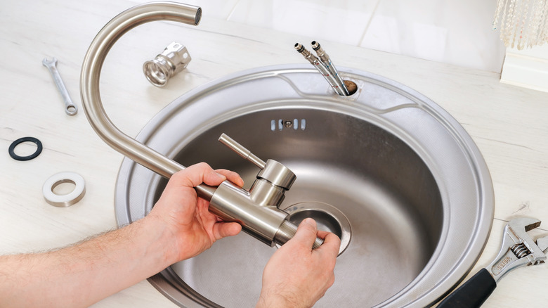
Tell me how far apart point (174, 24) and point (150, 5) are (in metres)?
0.47

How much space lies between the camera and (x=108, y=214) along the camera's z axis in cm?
87

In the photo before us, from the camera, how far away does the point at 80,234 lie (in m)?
0.84

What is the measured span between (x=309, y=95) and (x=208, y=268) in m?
0.44

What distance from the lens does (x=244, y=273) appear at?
1.00 m

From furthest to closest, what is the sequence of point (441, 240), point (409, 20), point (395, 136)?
point (409, 20) > point (395, 136) > point (441, 240)

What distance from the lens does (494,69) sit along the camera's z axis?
1113mm

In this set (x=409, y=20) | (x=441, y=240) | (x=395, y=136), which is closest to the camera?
(x=441, y=240)

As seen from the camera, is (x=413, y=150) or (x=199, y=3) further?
(x=199, y=3)

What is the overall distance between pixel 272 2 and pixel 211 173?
686mm

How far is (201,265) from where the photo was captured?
1.02 meters

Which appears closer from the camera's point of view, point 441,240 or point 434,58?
point 441,240

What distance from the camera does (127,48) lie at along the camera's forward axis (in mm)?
1186

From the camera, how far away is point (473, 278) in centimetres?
72

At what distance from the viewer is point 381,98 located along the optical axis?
3.41 ft

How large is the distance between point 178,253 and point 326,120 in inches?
17.8

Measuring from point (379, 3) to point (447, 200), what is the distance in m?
0.68

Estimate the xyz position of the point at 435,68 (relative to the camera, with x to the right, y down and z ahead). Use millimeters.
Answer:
(368, -194, 1088)

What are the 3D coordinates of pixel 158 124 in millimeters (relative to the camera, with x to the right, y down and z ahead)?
(-247, -64, 1022)

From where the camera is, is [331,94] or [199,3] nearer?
[331,94]

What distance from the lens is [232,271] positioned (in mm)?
1006

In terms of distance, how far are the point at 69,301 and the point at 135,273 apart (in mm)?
103

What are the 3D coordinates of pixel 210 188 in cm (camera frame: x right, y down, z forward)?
(-11, 6, 83)
